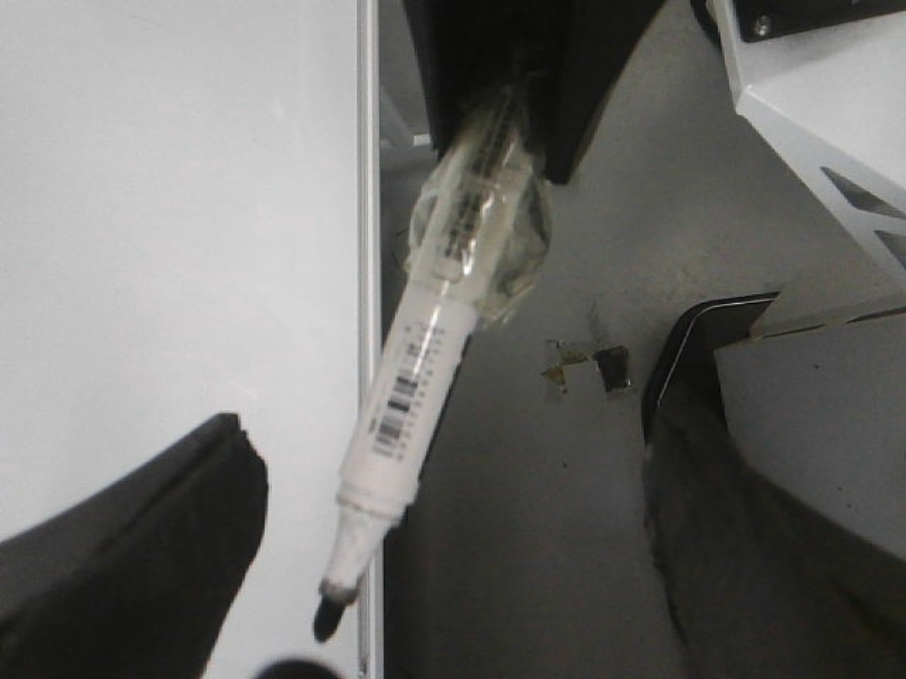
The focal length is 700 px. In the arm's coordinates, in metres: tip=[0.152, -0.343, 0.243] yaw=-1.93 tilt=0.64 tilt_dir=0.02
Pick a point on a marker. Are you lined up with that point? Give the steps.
Marker: at (418, 384)
Going straight down, the gripper lands at: (607, 483)
Gap right in the image: about -0.008 m
Gap up in the image: about 0.022 m
Image right, in the arm's axes = (cos(yaw), sin(yaw)) = (cos(-1.93), sin(-1.93)) = (-0.352, -0.936)
Image up, in the arm's axes = (-sin(yaw), cos(yaw)) = (0.936, -0.352)
Move = gap right * image right + gap up * image up = -0.008 * (-0.352, -0.936) + 0.022 * (0.936, -0.352) = (0.023, 0.000) m
Target = tip + move = (0.152, -0.343) + (0.023, 0.000) = (0.175, -0.343) m
Length of the move = sqrt(0.023^2 + 0.000^2) = 0.023 m
Lined up (within 0.02 m)? 0.023 >= 0.02, so no
